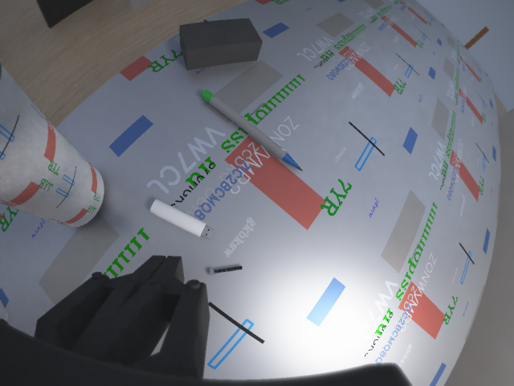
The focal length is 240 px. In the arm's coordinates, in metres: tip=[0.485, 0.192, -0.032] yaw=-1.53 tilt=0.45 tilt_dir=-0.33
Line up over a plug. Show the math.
Plug: pixel (181, 219)
Where the gripper would land: (180, 265)
Gap right in the picture ≈ 0.000 m
Gap up in the picture ≈ 0.033 m
Picture right, in the arm's axes = (cos(yaw), sin(yaw)) = (cos(-1.53), sin(-1.53)) = (0.041, -0.999)
Picture up, in the arm's axes = (-sin(yaw), cos(yaw)) = (0.999, 0.041)
Move = gap right × picture right + gap up × picture up = 0.000 × (0.041, -0.999) + 0.033 × (0.999, 0.041) = (0.033, 0.001) m
Target = tip + move = (0.485, 0.192) + (0.033, 0.001) = (0.518, 0.193) m
Length of the move = √(0.033² + 0.001²) = 0.033 m
Lined up before moving (within 0.02 m)? 0.033 ≥ 0.02, so no
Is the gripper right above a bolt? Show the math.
Bolt: pixel (223, 270)
Where the gripper would land: (180, 265)
Gap right in the picture ≈ 0.032 m
Gap up in the picture ≈ -0.003 m
Picture right, in the arm's axes = (cos(yaw), sin(yaw)) = (cos(-1.53), sin(-1.53)) = (0.041, -0.999)
Picture up, in the arm's axes = (-sin(yaw), cos(yaw)) = (0.999, 0.041)
Move = gap right × picture right + gap up × picture up = 0.032 × (0.041, -0.999) + (-0.003) × (0.999, 0.041) = (-0.002, -0.032) m
Target = tip + move = (0.485, 0.192) + (-0.002, -0.032) = (0.483, 0.160) m
Length of the move = √((-0.002)² + (-0.032)²) = 0.032 m
Lined up (within 0.02 m)? 0.032 ≥ 0.02, so no
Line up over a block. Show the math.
Block: pixel (218, 43)
Where the gripper would land: (180, 265)
Gap right in the picture ≈ 0.019 m
Gap up in the picture ≈ 0.191 m
Picture right, in the arm's axes = (cos(yaw), sin(yaw)) = (cos(-1.53), sin(-1.53)) = (0.041, -0.999)
Picture up, in the arm's axes = (-sin(yaw), cos(yaw)) = (0.999, 0.041)
Move = gap right × picture right + gap up × picture up = 0.019 × (0.041, -0.999) + 0.191 × (0.999, 0.041) = (0.192, -0.011) m
Target = tip + move = (0.485, 0.192) + (0.192, -0.011) = (0.677, 0.181) m
Length of the move = √(0.192² + (-0.011)²) = 0.192 m
Lined up before moving (within 0.02 m)? 0.192 ≥ 0.02, so no
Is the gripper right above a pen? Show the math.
Pen: pixel (249, 128)
Where the gripper would land: (180, 265)
Gap right in the picture ≈ 0.050 m
Gap up in the picture ≈ 0.109 m
Picture right, in the arm's axes = (cos(yaw), sin(yaw)) = (cos(-1.53), sin(-1.53)) = (0.041, -0.999)
Picture up, in the arm's axes = (-sin(yaw), cos(yaw)) = (0.999, 0.041)
Move = gap right × picture right + gap up × picture up = 0.050 × (0.041, -0.999) + 0.109 × (0.999, 0.041) = (0.111, -0.045) m
Target = tip + move = (0.485, 0.192) + (0.111, -0.045) = (0.596, 0.147) m
Length of the move = √(0.111² + (-0.045)²) = 0.120 m
Lined up (within 0.02 m)? 0.120 ≥ 0.02, so no
